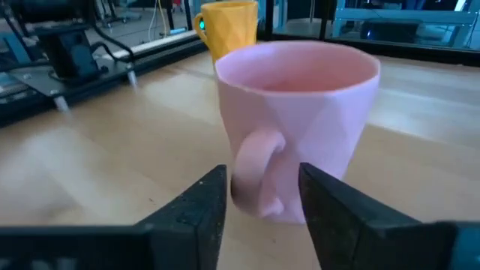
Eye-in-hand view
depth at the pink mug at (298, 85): 15.8 cm
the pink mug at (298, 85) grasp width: 6.4 cm
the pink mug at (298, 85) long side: 10.9 cm
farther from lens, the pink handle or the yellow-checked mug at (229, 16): the yellow-checked mug
